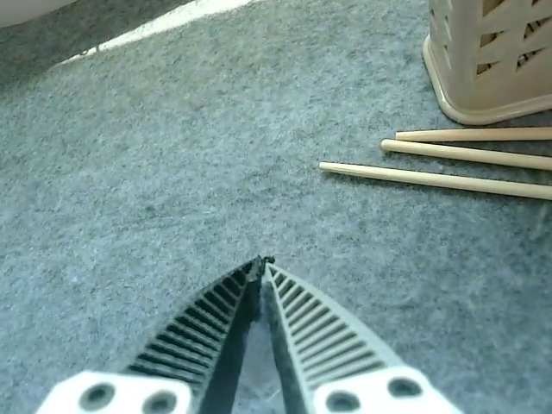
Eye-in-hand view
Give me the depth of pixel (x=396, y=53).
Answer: 23.0 centimetres
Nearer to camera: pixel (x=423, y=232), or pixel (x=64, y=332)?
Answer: Pixel (x=423, y=232)
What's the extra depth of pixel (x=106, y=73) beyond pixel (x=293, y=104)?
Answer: 9.5 centimetres
